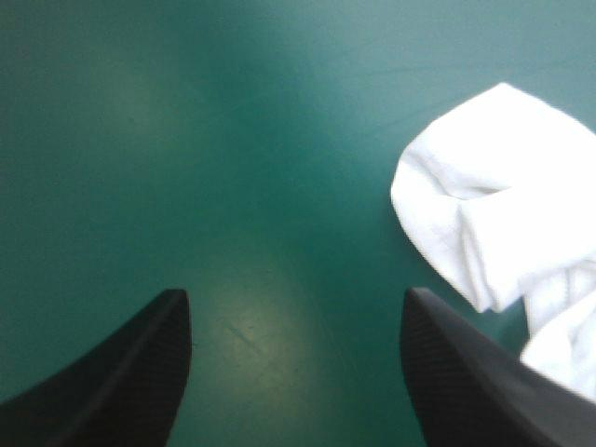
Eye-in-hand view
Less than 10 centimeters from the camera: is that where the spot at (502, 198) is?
No.
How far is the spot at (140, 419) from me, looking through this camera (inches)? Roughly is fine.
I'd estimate 3 inches.
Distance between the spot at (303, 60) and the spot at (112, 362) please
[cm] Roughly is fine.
19 centimeters or so.
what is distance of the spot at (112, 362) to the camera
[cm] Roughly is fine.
The spot at (112, 362) sits about 8 centimeters away.
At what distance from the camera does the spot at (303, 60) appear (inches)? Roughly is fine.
About 9 inches from the camera.
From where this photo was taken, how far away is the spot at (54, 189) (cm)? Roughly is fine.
Around 28 centimeters.
